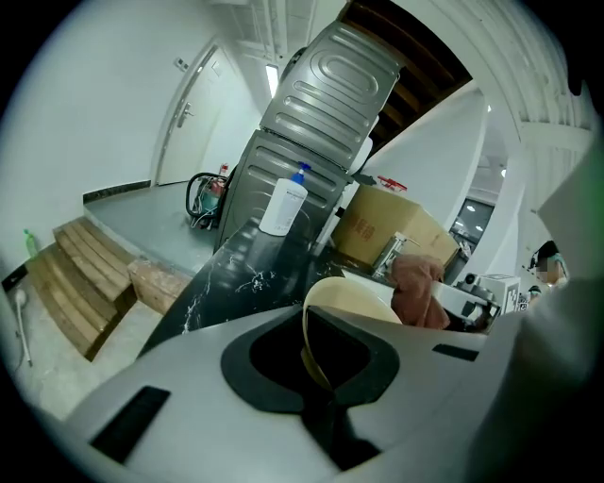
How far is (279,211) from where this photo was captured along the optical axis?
344 mm

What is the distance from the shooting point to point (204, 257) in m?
0.923

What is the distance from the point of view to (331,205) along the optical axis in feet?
2.320

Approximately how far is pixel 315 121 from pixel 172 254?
1.176 meters

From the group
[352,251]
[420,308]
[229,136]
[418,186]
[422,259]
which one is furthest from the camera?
[229,136]

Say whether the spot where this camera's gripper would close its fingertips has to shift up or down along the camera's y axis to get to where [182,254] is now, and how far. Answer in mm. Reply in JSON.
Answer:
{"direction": "down", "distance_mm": 56}

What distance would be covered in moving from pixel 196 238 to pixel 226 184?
68.8cm

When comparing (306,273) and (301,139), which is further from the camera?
(301,139)

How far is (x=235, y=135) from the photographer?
8.561 feet

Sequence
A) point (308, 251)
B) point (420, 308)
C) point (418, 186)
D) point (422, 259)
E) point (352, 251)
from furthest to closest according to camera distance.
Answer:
1. point (418, 186)
2. point (352, 251)
3. point (308, 251)
4. point (422, 259)
5. point (420, 308)

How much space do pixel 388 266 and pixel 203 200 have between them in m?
1.513

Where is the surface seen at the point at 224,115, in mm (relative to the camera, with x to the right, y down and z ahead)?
(-1438, -2258, 1917)

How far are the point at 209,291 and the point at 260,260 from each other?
0.362 feet

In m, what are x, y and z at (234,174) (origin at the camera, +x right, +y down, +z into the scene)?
(-0.326, -0.310, 0.608)

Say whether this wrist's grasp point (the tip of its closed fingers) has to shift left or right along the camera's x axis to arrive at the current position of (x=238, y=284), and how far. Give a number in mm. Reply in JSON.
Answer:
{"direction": "left", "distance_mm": 94}

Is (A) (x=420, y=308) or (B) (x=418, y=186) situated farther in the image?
(B) (x=418, y=186)

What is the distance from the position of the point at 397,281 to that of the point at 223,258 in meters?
0.248

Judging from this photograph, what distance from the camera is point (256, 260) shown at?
0.241 meters

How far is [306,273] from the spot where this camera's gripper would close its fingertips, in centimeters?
17.5

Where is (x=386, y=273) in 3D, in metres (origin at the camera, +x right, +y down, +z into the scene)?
(0.336, 0.138, 0.519)

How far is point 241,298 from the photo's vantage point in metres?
0.159

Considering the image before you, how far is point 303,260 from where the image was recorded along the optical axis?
0.325 metres

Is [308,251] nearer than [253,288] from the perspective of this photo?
No

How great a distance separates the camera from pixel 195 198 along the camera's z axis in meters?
1.215

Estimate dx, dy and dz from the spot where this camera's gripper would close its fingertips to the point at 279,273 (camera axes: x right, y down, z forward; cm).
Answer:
(-4.8, 0.7, 13.4)

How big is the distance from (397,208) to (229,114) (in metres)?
3.248

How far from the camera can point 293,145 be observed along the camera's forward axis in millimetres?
578
